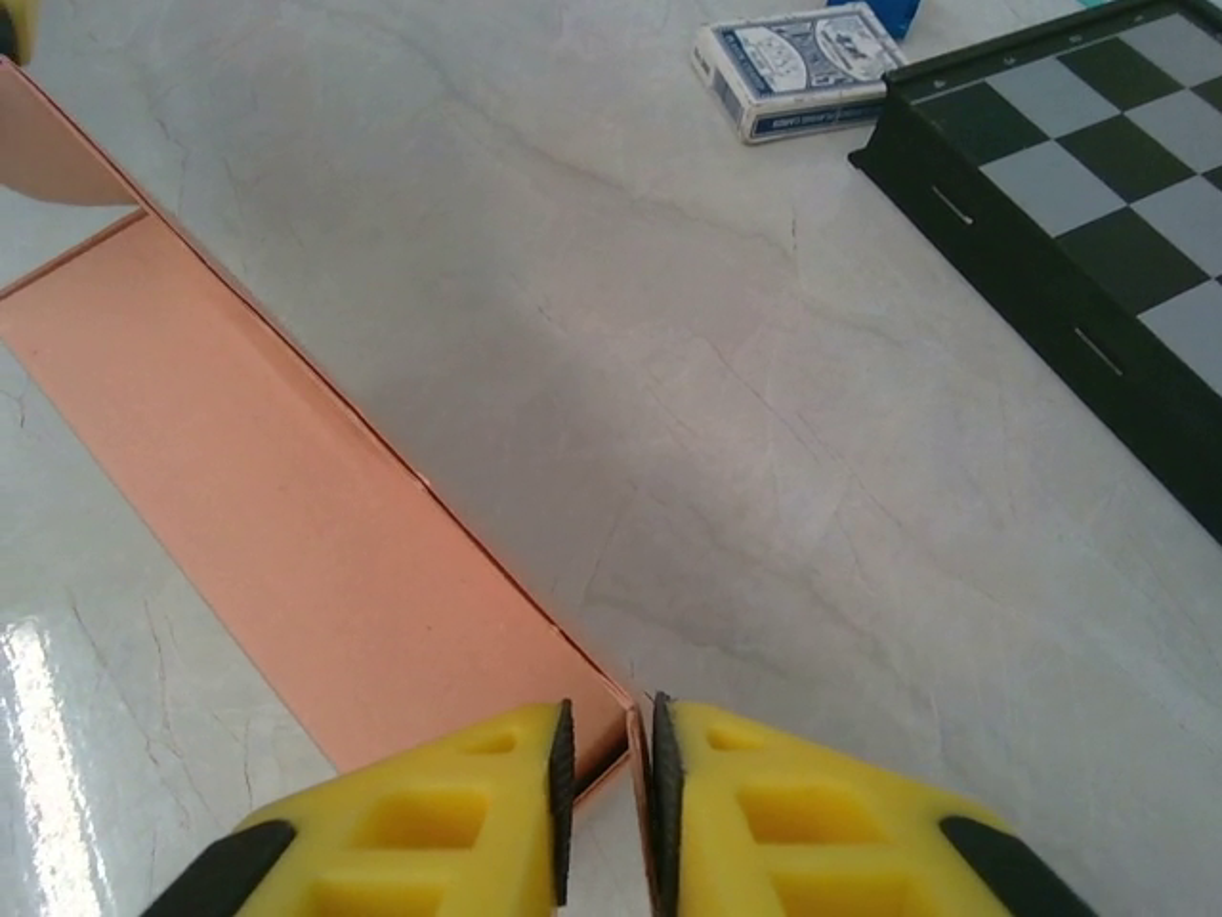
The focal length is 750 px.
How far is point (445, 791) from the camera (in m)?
0.069
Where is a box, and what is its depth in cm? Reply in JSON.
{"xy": [791, 75], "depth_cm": 33.5}
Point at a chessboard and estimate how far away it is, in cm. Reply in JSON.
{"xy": [1051, 151], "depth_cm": 28.8}
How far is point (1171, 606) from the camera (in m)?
0.244
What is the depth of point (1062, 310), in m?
0.272
